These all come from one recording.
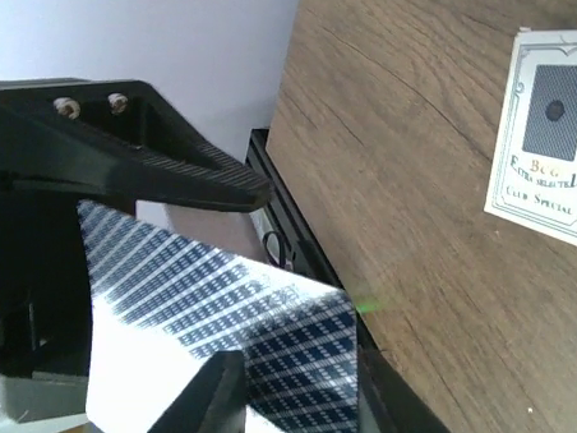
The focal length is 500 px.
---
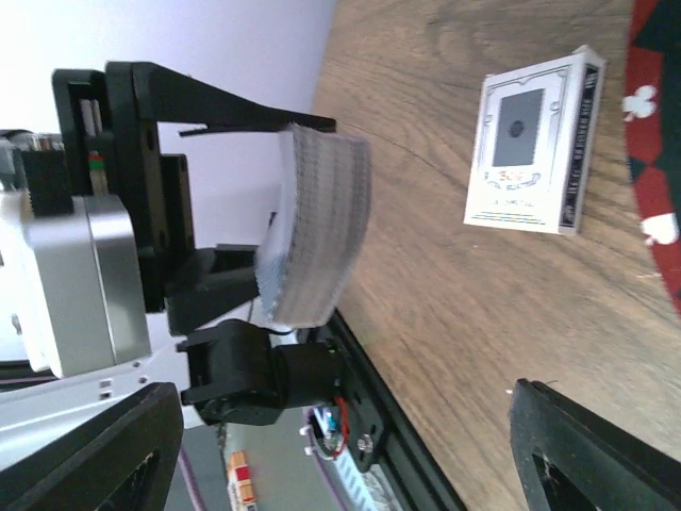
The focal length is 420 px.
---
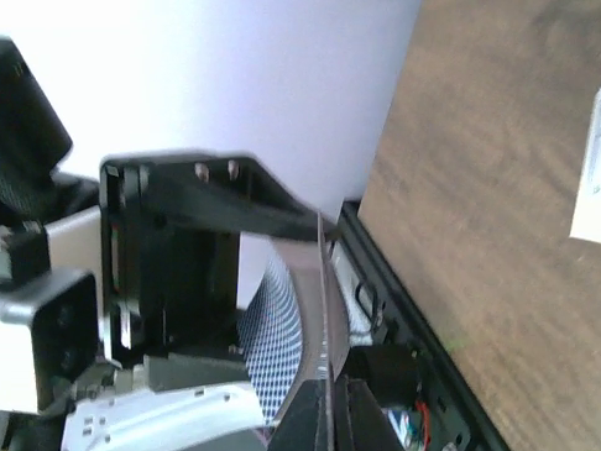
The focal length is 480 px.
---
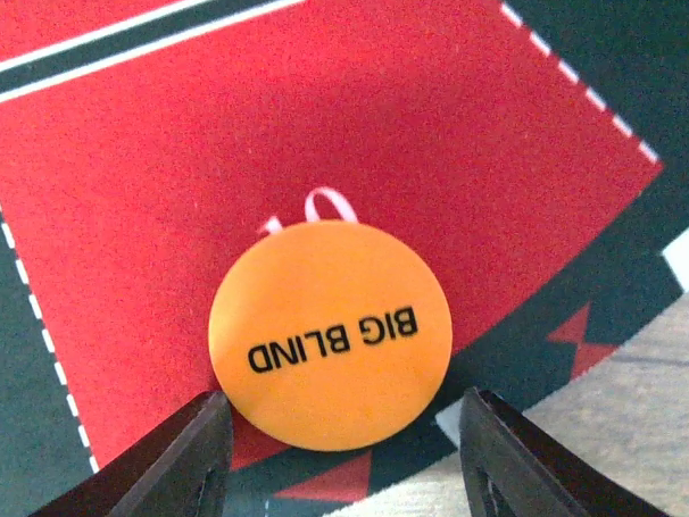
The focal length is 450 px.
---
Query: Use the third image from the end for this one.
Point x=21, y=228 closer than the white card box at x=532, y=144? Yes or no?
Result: yes
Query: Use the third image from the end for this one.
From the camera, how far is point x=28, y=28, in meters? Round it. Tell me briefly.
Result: Around 0.44 meters.
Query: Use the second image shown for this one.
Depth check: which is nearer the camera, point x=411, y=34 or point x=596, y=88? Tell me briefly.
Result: Going with point x=596, y=88.
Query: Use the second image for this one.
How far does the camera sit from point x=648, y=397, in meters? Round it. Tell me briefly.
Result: Looks like 0.18 meters.
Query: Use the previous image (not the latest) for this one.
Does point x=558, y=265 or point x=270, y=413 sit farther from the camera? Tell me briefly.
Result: Point x=558, y=265.
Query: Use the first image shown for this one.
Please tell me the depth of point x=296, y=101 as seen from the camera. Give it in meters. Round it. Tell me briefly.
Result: About 0.52 meters from the camera.
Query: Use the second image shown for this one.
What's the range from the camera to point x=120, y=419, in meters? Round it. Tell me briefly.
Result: Approximately 0.07 meters.
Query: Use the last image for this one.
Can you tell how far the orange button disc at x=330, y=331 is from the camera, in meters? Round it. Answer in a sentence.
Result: It's roughly 0.09 meters from the lens.
